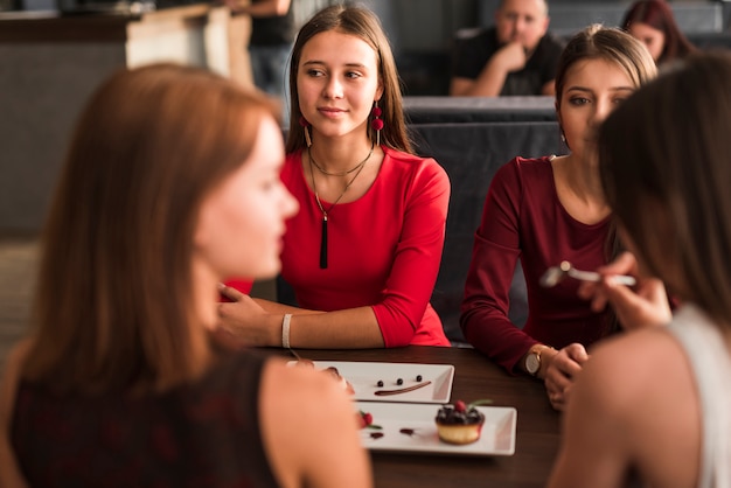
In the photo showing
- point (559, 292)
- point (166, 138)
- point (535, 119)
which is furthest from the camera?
point (535, 119)

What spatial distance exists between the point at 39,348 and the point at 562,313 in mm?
1327

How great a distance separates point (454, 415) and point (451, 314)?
4.84ft

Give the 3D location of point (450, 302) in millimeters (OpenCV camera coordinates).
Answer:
(252, 175, 2908)

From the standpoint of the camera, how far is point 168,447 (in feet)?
3.02

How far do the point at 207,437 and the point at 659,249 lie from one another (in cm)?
51

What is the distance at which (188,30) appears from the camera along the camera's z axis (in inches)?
247

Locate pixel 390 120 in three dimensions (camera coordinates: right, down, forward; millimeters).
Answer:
(59, -288, 2283)

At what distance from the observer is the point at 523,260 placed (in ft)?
7.04

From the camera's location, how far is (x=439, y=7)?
8.84 meters

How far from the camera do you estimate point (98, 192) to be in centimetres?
93

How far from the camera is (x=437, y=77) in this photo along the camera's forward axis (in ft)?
21.5

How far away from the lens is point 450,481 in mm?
1326

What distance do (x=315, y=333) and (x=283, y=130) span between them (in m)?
1.15

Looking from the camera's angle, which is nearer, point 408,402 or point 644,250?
point 644,250

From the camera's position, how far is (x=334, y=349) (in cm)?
186

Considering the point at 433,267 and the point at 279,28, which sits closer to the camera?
the point at 433,267

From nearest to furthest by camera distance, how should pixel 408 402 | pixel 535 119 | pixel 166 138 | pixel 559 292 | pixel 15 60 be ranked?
pixel 166 138 < pixel 408 402 < pixel 559 292 < pixel 535 119 < pixel 15 60

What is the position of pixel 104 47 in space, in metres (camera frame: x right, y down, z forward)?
(-1.40, -1.05, 5.23)

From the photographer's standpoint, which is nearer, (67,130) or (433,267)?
(433,267)

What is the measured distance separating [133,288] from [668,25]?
3.77 m

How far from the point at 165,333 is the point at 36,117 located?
4.87m

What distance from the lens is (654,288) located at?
1.27 meters
